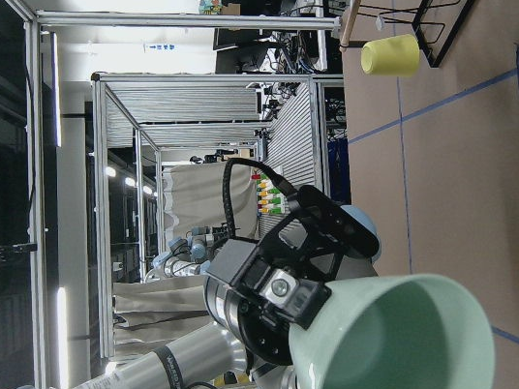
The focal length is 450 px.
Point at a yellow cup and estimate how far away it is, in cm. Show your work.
Location: (394, 55)
Opposite edges: (361, 55), (418, 55)
Apparent size = 418 - 361 = 57 px
Real size: about 9.9 cm
Distance from the camera = focal length * real size / apparent size = 450 * 9.9 / 57 = 78.2 cm
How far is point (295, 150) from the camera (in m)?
2.452
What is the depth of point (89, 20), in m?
1.306
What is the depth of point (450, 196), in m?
0.847
